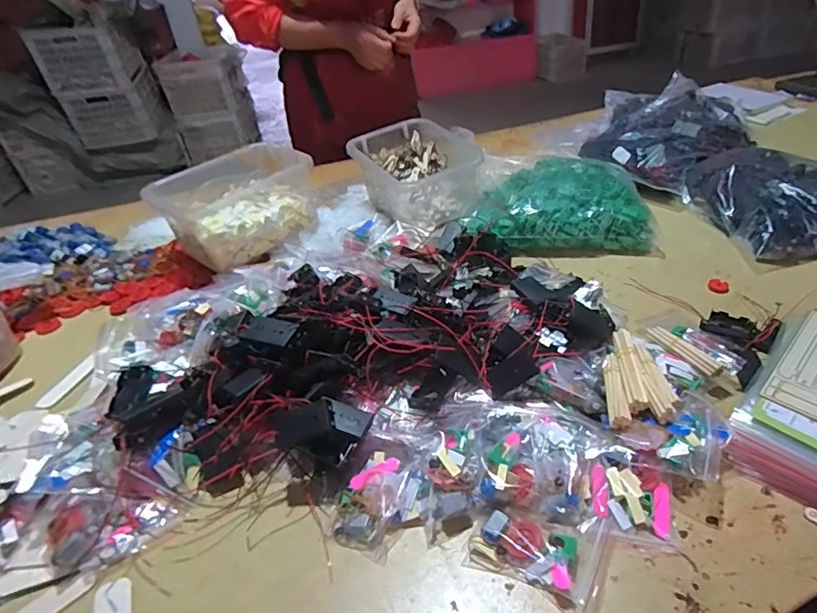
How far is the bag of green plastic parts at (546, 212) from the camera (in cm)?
92.7
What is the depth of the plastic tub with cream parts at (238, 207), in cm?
89.1
